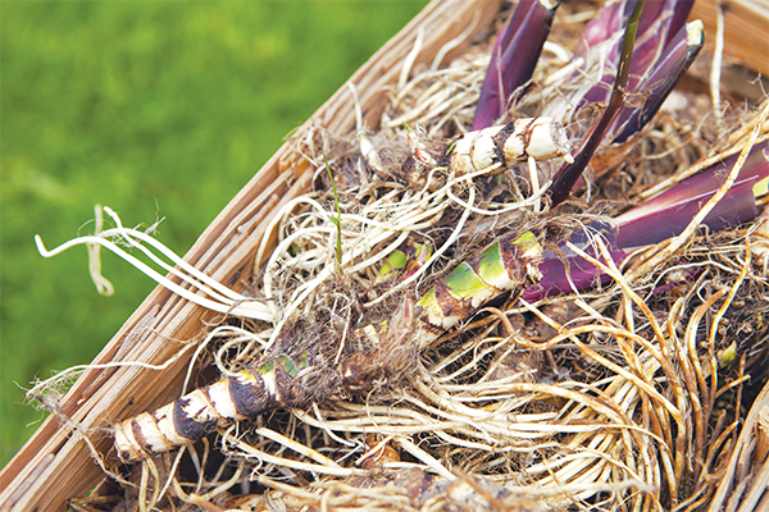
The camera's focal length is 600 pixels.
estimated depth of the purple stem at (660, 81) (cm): 30
